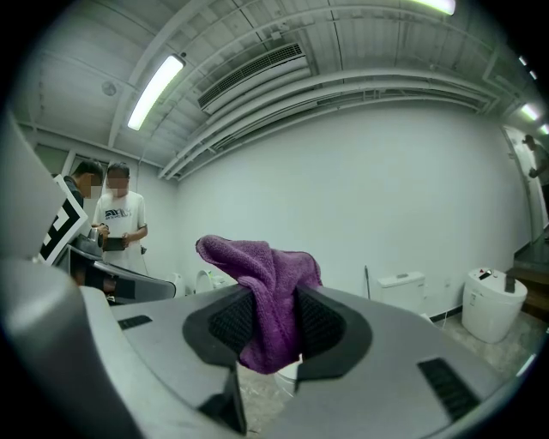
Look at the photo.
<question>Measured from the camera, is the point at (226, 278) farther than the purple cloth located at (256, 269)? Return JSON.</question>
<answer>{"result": true}</answer>
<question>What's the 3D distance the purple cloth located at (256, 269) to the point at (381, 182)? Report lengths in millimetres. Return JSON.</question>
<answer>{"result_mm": 1470}</answer>
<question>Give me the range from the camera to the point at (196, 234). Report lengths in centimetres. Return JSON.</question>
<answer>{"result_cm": 209.9}</answer>
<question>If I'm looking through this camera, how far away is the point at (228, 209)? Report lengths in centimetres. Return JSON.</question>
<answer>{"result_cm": 181.3}</answer>
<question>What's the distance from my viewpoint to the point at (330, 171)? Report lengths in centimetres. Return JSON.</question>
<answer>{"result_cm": 126.6}</answer>
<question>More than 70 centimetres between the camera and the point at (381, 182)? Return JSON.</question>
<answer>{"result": true}</answer>
